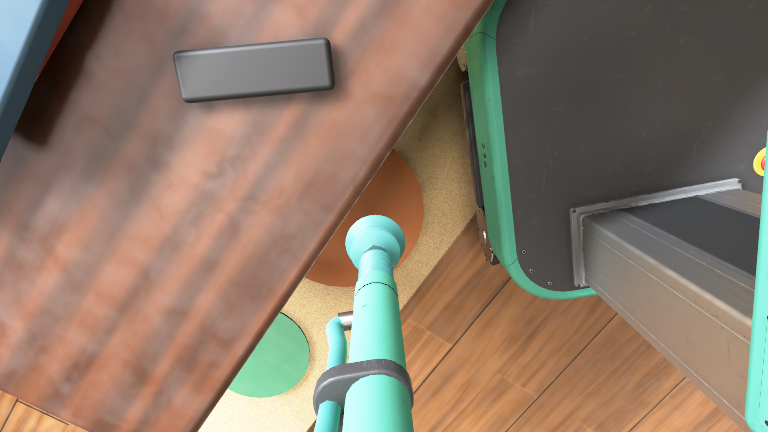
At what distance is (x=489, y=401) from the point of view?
1.104 m

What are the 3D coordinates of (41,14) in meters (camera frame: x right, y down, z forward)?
(-0.255, -0.150, 0.313)

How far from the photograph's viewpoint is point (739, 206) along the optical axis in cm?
59.0

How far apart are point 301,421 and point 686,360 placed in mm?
920

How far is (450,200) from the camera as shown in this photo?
928 mm

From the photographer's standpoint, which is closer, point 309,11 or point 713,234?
point 309,11

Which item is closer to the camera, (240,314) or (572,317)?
(240,314)

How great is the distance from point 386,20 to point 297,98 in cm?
10.6

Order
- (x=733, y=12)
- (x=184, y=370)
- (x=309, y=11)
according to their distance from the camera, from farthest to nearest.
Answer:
(x=733, y=12) > (x=184, y=370) > (x=309, y=11)

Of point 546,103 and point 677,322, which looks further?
point 546,103

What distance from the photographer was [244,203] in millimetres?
417

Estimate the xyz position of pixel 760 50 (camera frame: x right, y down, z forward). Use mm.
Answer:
(550, -242, 613)

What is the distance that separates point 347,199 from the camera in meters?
0.418

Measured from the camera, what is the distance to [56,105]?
1.271 ft

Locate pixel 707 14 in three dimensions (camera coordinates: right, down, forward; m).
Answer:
(0.461, -0.287, 0.598)

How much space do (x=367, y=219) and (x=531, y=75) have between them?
500 mm

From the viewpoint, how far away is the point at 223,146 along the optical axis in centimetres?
40.1

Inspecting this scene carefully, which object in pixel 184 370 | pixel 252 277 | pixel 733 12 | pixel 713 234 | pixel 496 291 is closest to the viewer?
pixel 252 277

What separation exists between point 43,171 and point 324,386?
0.437m

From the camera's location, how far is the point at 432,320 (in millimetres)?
1031

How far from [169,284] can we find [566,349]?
96.2 centimetres

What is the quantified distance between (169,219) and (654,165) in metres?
0.689

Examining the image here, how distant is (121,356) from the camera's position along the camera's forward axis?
466mm
